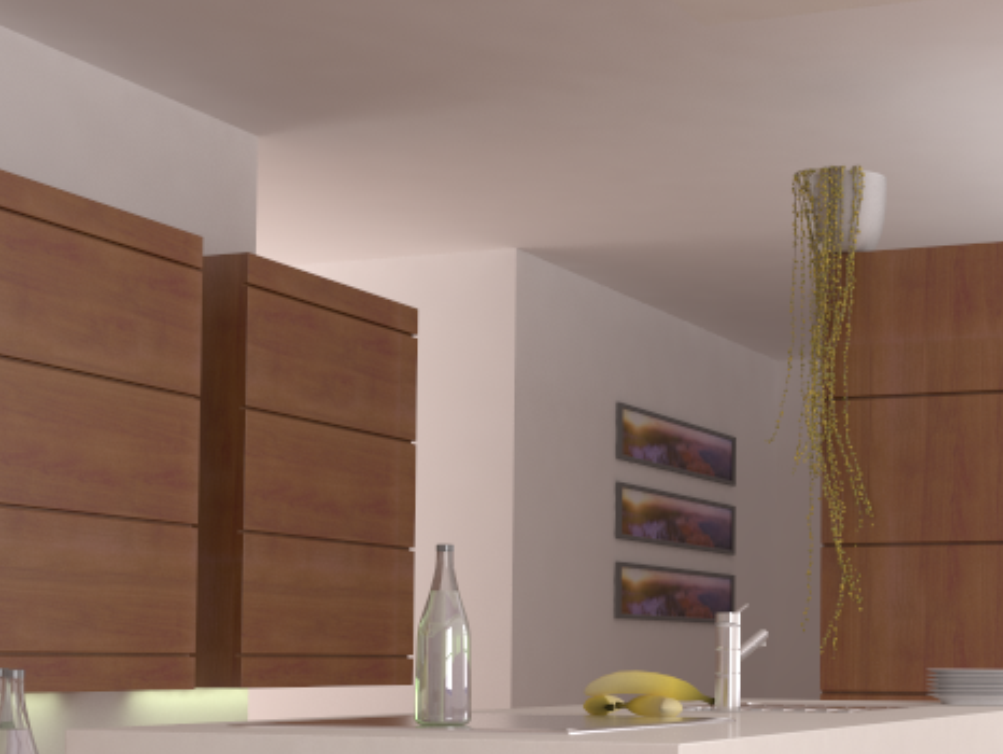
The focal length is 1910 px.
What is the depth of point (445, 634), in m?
2.40
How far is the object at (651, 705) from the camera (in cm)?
296.2
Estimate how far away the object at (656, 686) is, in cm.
299.2
